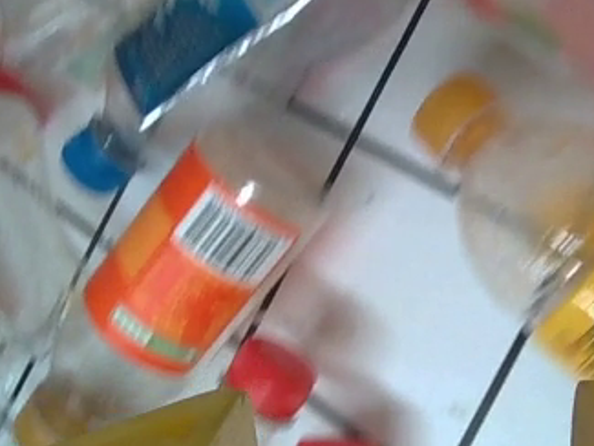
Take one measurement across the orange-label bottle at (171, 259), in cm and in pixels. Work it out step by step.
Physical size ≈ 5.1 cm
Opposite edges: (130, 226), (240, 314)
Apparent size = √((240 − 130)² + (314 − 226)²) = 141 px
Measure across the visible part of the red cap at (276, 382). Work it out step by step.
Physical size ≈ 2.9 cm
Opposite edges: (241, 348), (300, 404)
Apparent size = √((300 − 241)² + (404 − 348)²) = 81 px
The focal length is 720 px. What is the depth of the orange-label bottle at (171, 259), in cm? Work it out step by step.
Distance from the camera = focal length × physical size / apparent size = 720 × 5.1 / 141 = 26.0 cm
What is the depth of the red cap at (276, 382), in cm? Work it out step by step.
Distance from the camera = focal length × physical size / apparent size = 720 × 2.9 / 81 = 25.8 cm
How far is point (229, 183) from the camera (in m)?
0.25
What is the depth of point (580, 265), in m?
0.20
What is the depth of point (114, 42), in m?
0.32
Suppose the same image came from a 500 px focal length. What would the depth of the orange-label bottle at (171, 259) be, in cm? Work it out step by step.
Distance from the camera = focal length × physical size / apparent size = 500 × 5.1 / 141 = 18.1 cm
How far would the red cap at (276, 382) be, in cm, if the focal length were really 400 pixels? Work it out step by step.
Distance from the camera = focal length × physical size / apparent size = 400 × 2.9 / 81 = 14.3 cm
